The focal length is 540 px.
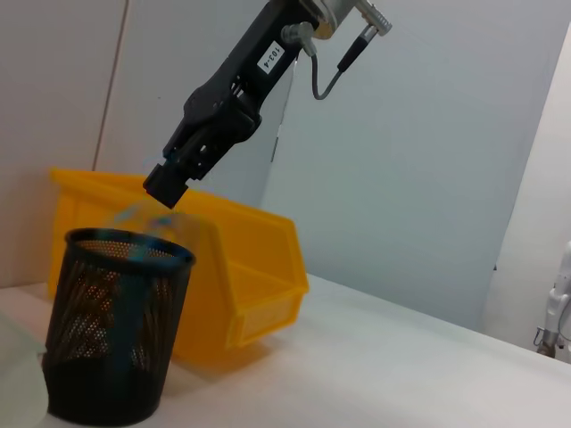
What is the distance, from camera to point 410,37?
87.4cm

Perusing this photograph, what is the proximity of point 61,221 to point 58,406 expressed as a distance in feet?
0.688

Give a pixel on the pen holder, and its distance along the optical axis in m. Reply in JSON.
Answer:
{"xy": [117, 339], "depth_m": 0.327}

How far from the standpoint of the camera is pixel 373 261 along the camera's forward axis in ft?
3.002

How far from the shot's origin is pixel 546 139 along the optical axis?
2.360 m

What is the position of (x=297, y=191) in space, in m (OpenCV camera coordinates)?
(0.031, -0.042, 0.933)

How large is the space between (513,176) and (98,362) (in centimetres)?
72.9

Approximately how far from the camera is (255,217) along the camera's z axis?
0.549 meters

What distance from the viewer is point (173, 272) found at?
33.3 cm

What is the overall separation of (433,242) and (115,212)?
0.581 metres

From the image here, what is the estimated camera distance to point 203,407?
38.3 cm

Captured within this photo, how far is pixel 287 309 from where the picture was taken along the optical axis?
0.505 m

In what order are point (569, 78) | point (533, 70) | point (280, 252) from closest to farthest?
point (280, 252) < point (533, 70) < point (569, 78)

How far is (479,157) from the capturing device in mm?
867

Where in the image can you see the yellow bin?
[259, 294]

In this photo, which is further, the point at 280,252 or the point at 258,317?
the point at 280,252

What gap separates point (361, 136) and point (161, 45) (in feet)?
1.322

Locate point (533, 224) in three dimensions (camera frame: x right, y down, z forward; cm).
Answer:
(109.5, 3.6, 237.2)

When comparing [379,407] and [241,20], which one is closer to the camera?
[379,407]
